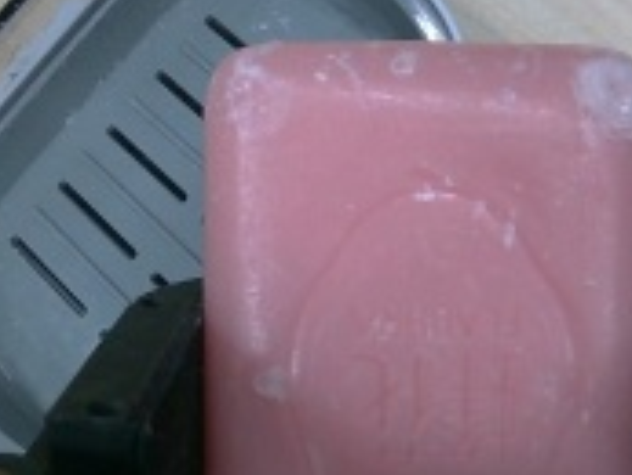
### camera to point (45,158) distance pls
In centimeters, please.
17.7 centimeters

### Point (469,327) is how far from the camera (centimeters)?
8.1 centimeters

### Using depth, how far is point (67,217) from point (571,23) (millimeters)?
134 millimeters

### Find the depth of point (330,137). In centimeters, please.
8.2 centimeters

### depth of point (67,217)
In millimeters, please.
176 millimeters

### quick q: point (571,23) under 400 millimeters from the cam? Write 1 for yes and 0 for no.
1

